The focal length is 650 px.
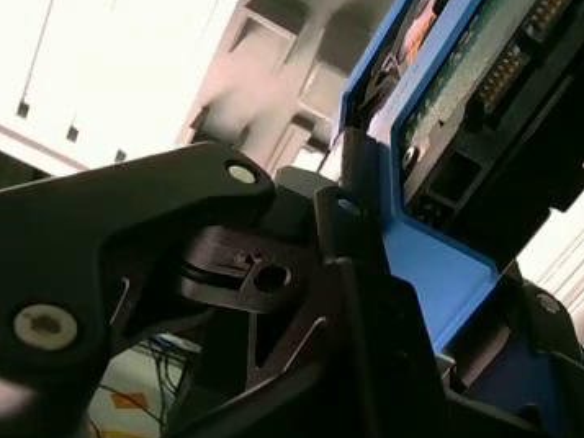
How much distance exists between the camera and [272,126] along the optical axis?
490mm

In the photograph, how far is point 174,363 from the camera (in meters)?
1.52

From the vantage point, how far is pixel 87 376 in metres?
0.07

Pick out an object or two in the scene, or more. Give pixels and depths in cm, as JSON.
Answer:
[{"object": "disk", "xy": [529, 2], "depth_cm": 11.1}]

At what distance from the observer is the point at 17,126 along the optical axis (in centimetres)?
53.1

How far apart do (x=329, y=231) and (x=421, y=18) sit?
0.11 metres

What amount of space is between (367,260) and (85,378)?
4.9cm

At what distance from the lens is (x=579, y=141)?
0.11m

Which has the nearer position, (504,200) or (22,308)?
(22,308)

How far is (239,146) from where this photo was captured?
502 millimetres

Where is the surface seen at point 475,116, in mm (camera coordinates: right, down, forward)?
(34, -19, 119)

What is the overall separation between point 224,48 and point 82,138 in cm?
14.3

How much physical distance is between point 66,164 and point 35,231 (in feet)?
1.60

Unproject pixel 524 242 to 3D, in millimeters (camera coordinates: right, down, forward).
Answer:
(46, 5, 124)

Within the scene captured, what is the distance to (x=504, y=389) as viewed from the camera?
0.11m

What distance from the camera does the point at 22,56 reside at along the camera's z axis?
0.50 metres

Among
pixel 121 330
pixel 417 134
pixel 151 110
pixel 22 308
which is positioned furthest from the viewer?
pixel 151 110

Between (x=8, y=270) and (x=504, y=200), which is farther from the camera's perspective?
(x=504, y=200)
